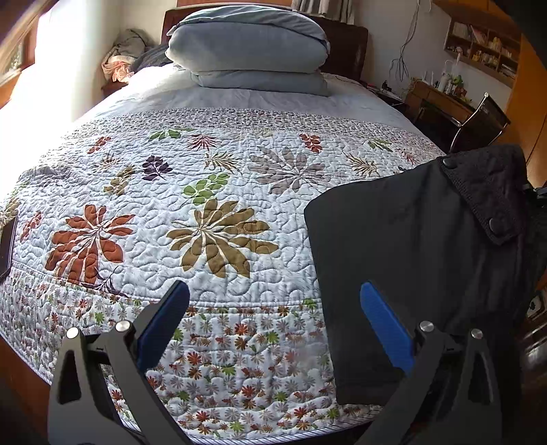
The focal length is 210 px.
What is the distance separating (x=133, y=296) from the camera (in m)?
0.20

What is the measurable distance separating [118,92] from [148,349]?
4.273ft

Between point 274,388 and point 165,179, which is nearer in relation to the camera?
point 274,388

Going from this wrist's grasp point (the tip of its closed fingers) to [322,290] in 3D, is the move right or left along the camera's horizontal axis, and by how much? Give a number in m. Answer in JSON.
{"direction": "right", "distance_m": 0.054}

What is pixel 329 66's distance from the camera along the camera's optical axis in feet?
4.79

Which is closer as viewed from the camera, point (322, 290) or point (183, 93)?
point (322, 290)

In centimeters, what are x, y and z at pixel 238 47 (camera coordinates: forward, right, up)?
(63.1, -15.4, 73.9)

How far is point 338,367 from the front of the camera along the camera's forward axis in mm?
171

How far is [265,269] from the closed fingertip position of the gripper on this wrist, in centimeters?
12.8

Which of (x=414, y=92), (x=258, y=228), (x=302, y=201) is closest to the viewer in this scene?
(x=258, y=228)

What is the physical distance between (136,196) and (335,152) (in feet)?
1.51

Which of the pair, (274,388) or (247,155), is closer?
(274,388)

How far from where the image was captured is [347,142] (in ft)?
1.78

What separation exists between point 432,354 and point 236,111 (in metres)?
0.74

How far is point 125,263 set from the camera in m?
0.22

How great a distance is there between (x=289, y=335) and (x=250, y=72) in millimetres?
972

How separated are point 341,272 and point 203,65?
0.95m

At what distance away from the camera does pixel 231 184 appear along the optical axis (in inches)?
14.17

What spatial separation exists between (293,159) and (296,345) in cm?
38.1

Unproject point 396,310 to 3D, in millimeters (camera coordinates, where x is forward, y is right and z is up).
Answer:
(80, 55, -38)

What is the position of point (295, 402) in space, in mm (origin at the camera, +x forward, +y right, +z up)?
(162, 20, -182)

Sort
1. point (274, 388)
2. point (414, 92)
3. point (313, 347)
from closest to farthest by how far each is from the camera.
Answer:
1. point (274, 388)
2. point (313, 347)
3. point (414, 92)

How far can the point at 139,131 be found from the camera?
46.6 cm

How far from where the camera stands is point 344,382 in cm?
16.0

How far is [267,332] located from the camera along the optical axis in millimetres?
207

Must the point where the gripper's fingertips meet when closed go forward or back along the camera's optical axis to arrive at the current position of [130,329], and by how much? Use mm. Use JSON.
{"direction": "back", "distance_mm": 67}

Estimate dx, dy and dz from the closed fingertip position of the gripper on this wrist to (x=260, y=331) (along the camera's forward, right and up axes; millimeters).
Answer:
(76, -16, -77)
